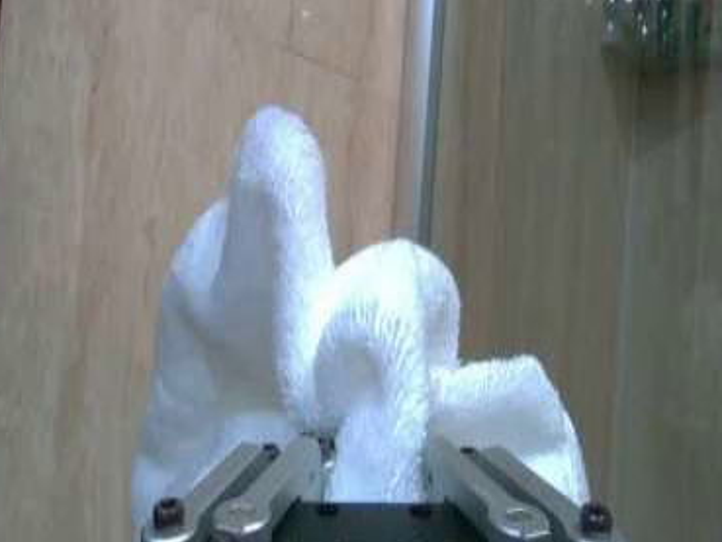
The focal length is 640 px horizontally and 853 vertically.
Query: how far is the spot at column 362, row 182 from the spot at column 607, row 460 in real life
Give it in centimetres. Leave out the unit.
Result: 35.3
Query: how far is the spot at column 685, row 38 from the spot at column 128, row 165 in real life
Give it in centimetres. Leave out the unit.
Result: 55.0
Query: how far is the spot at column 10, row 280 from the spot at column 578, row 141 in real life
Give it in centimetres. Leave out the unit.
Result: 57.1
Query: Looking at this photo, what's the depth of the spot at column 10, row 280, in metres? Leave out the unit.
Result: 0.479
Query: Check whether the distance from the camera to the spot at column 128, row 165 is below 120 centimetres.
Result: Yes.
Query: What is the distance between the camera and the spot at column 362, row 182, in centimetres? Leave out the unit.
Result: 77.8
